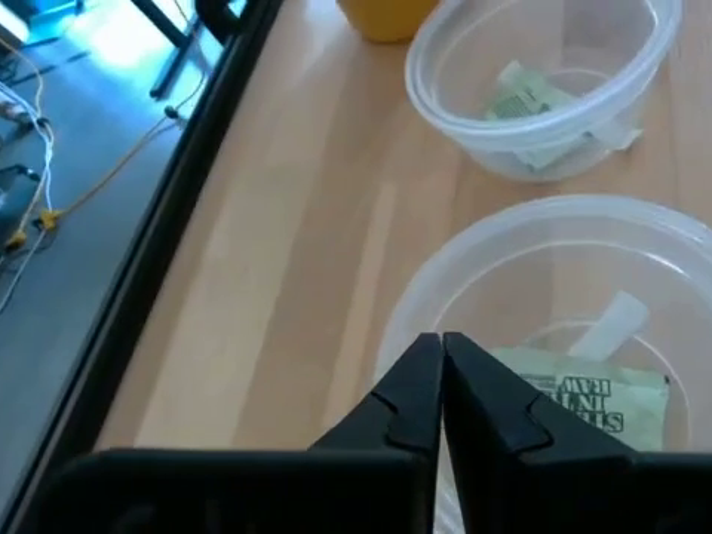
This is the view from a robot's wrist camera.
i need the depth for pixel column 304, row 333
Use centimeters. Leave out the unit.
23.6
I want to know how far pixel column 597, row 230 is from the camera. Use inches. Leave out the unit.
6.1
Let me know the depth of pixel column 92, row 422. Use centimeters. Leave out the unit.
27.6
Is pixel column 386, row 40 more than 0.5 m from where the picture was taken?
No.
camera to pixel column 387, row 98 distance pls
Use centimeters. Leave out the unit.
28.7
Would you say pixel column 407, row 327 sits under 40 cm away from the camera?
Yes.
